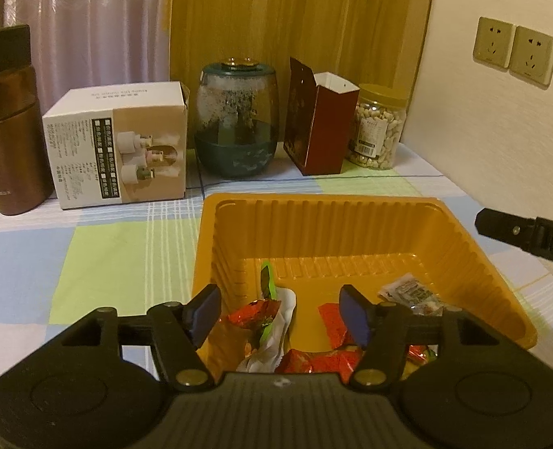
**farther from camera: the surface at (x=432, y=182) than the surface at (x=369, y=248)? True or false?**
True.

**Pick the nearer of the surface at (x=137, y=188) and the surface at (x=459, y=124).**
surface at (x=137, y=188)

**What distance is there between the surface at (x=376, y=263) and the orange tray @ (x=371, y=219) (millimetres)? Number only.**
52

**Estimate depth: the orange tray @ (x=371, y=219). Give it in millimetres. Number only.**
326

**Does the surface at (x=318, y=67) lie farther from the camera than the surface at (x=376, y=263)? True or false?**
True.

**Tell me the distance from the viewpoint to the surface at (x=319, y=179). Give it in millimetres. Number only.**
478

